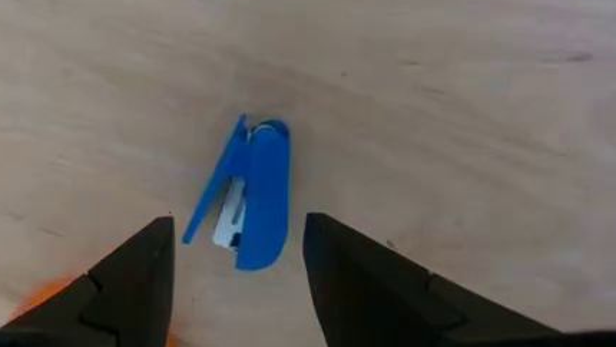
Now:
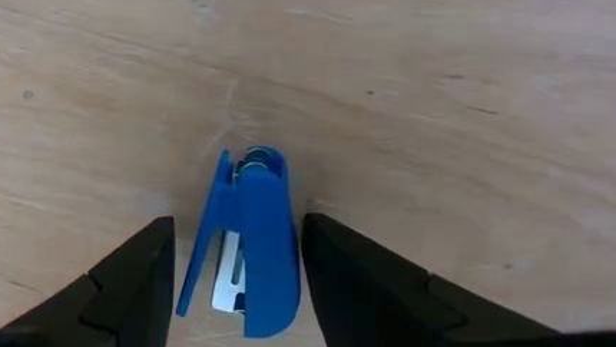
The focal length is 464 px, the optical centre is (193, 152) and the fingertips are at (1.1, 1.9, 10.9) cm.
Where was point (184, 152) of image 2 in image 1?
[193, 121]
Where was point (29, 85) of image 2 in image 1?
[70, 65]
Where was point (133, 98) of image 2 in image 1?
[155, 76]
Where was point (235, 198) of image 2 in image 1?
[247, 152]
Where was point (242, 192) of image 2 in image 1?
[252, 149]
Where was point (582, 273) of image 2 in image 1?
[516, 229]
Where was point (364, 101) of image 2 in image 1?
[339, 81]
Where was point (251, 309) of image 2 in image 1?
[244, 247]
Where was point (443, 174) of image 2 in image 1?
[403, 143]
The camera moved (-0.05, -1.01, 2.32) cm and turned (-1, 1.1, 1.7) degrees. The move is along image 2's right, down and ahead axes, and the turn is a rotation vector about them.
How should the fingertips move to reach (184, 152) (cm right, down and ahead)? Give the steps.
Match in image 1: (193, 121)
Lens distortion: small
With the camera's turn undone = (193, 121) rotated by (1, -1.1, -1.7) degrees = (183, 113)
Parallax in y = 113 − 152 = -39 px
Pixels from centre = 113 − 152 = -39 px
Depth = (focal length × move down − pixels from centre × move ahead) / parallax = (464 × (-1.01) − (-39) × 2.32) / (-39) = (-468.64 − (-90.48)) / (-39) = -378.16 / (-39) = 9.7 cm
Right of the camera = (x − centre x) × depth / focal length = (184 − 193) × 9.7 / 464 = -0.2 cm
Down from the camera = (y − centre y) × depth / focal length = (152 − 152) × 9.7 / 464 = 0.0 cm
Offset = (right, down, depth) − fingertips = (-0.2, 0.0, 9.7) − (1.1, 1.9, 10.9) = (-1.3, -1.9, -1.2) cm
Between the fingers? no
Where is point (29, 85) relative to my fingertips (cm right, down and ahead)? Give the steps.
Match in image 1: (70, 65)
Lens distortion: small
With the camera's turn undone = (70, 65) rotated by (1, -1.1, -1.7) degrees = (57, 60)
Parallax in x = 57 − 29 = 28 px
Pixels from centre = 57 − 193 = -136 px
Depth = (focal length × move right − pixels from centre × move ahead) / parallax = (464 × (-0.05) − (-136) × 2.32) / 28 = (-23.2 − (-315.52)) / 28 = 292.32 / 28 = 10.4 cm
Right of the camera = (x − centre x) × depth / focal length = (29 − 193) × 10.4 / 464 = -3.7 cm
Down from the camera = (y − centre y) × depth / focal length = (85 − 152) × 10.4 / 464 = -1.5 cm
Offset = (right, down, depth) − fingertips = (-3.7, -1.5, 10.4) − (1.1, 1.9, 10.9) = (-4.8, -3.4, -0.5) cm
Between the fingers? no
